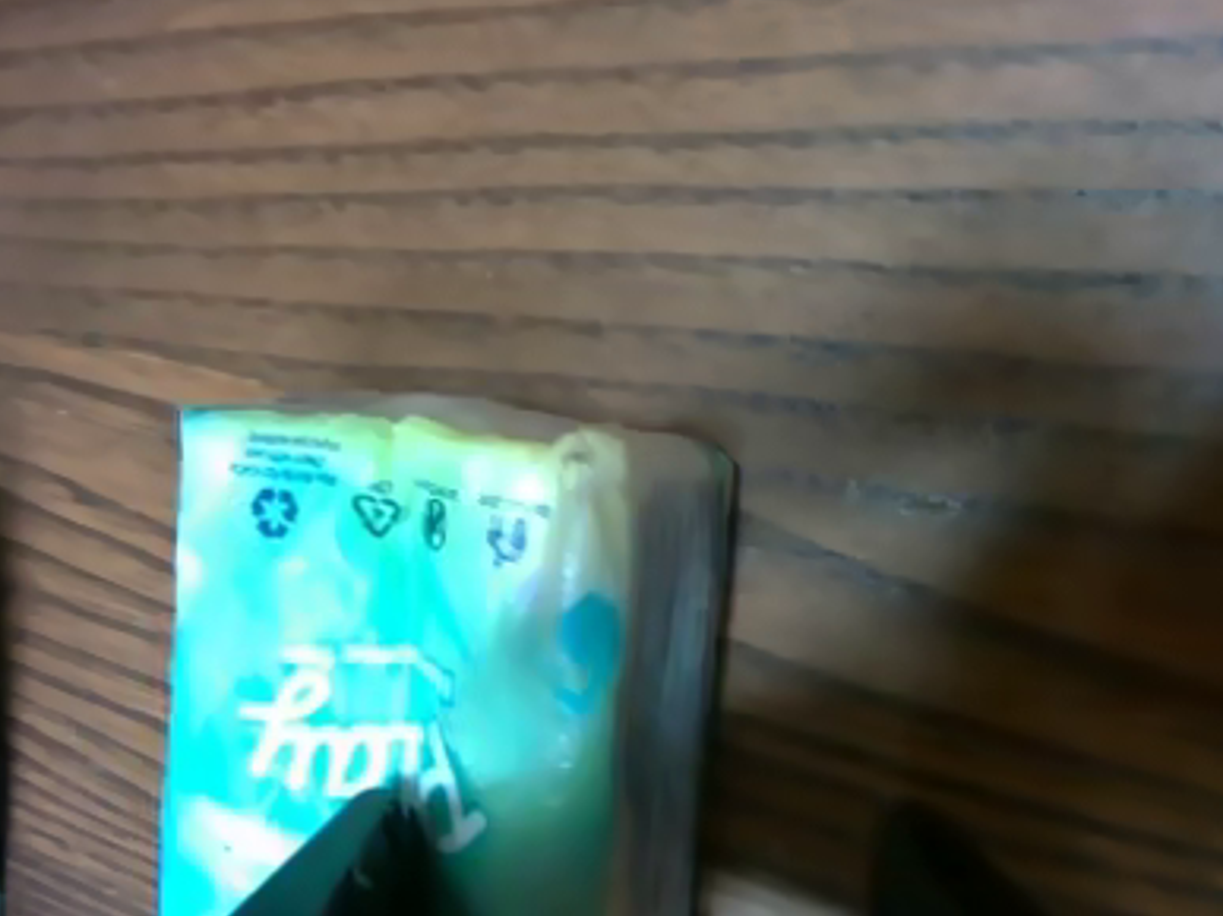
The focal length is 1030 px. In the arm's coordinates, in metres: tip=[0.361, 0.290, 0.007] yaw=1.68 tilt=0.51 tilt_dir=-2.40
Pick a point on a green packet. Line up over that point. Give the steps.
Green packet: pixel (428, 696)
Going straight down, the gripper lands at: (671, 845)
Offset right in the picture ≈ -0.015 m
Offset up in the picture ≈ 0.017 m
Picture right, in the arm's axes = (cos(yaw), sin(yaw)) = (cos(1.68), sin(1.68)) = (-0.109, 0.994)
Picture up, in the arm's axes = (-sin(yaw), cos(yaw)) = (-0.994, -0.109)
Move = offset right × picture right + offset up × picture up = -0.015 × (-0.109, 0.994) + 0.017 × (-0.994, -0.109) = (-0.015, -0.017) m
Target = tip + move = (0.361, 0.290) + (-0.015, -0.017) = (0.346, 0.273) m
Distance to move = √((-0.015)² + (-0.017)²) = 0.023 m
Lined up before moving (within 0.02 m)? 0.023 ≥ 0.02, so no
